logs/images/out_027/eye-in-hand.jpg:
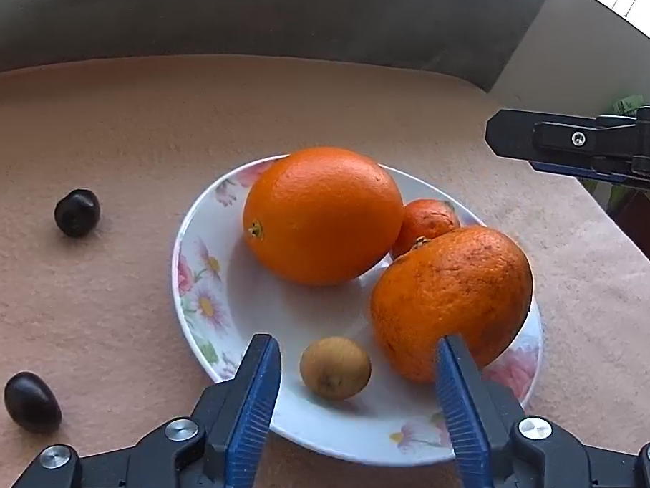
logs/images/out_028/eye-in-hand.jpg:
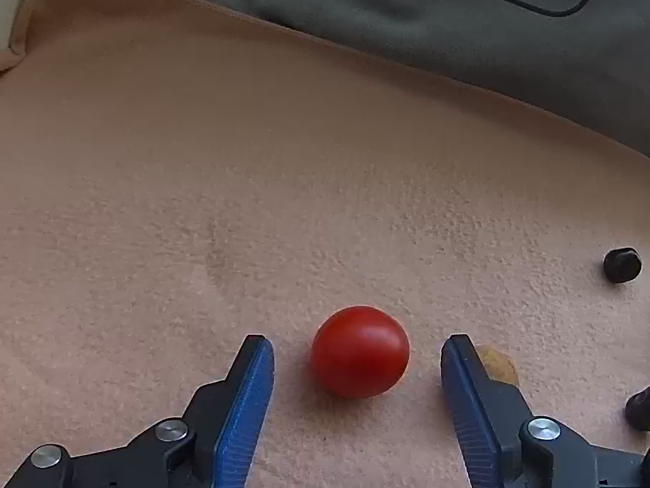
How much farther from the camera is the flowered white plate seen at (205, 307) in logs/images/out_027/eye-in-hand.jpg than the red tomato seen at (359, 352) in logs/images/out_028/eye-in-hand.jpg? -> 31 millimeters
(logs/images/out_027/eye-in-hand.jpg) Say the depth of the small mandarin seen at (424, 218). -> 219 millimeters
